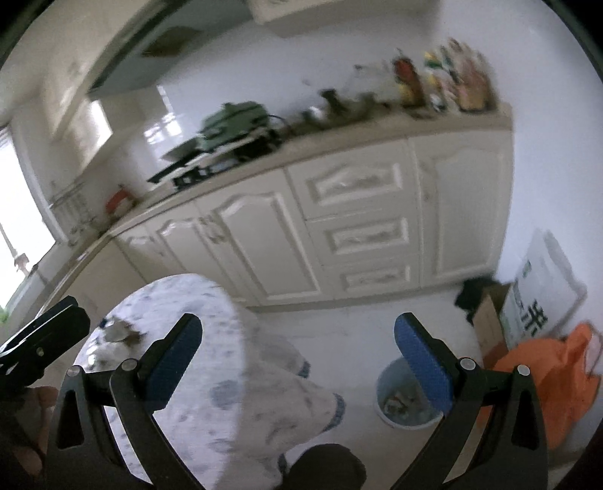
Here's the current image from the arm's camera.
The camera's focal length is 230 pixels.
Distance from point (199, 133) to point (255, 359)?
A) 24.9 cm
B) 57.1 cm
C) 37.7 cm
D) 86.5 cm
D
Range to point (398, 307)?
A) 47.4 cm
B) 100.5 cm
B
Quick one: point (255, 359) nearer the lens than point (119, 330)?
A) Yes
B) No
A
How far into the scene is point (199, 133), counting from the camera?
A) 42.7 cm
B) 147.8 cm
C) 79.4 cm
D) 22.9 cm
C
